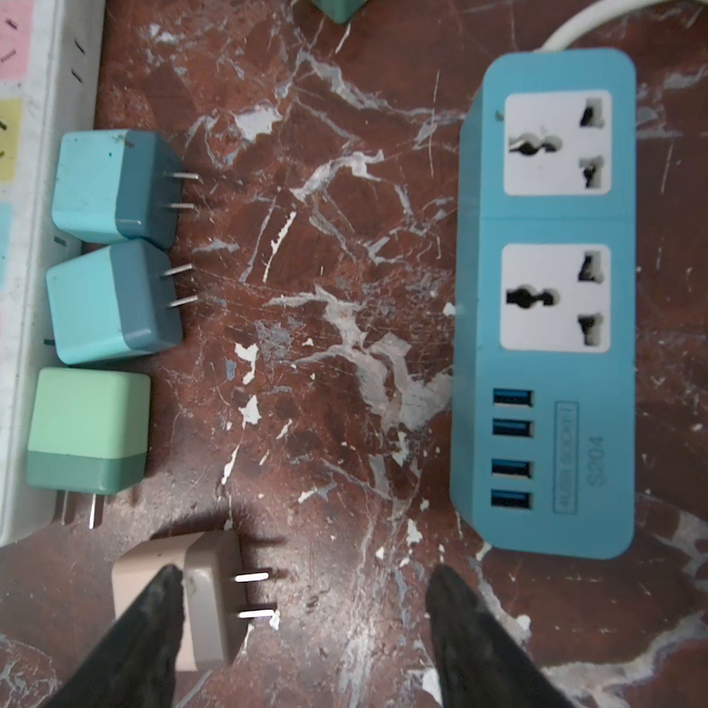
In the hand cam, gripper up or down to aim squarely at the blue socket block at (543, 227)?
Up

Tell me how much farther the gripper must advance to line up with the blue socket block at (543, 227). Report lengths in centimetres. No need to be exact.
8cm

Work out how much the end effector should move sideways and vertically to point at the small boxed label at (565, 456). Report lengths in centimetres. No need to be exact.
9cm to the right, then 0cm up

Tell me how much farther the gripper must advance to line up with the small boxed label at (565, 456). Report lengths in centimetres. No need to be exact.
4cm

Estimate the left/right move needed to align the gripper with the blue socket block at (543, 227). Report lengths in centimetres. No need to be exact.
8cm to the right

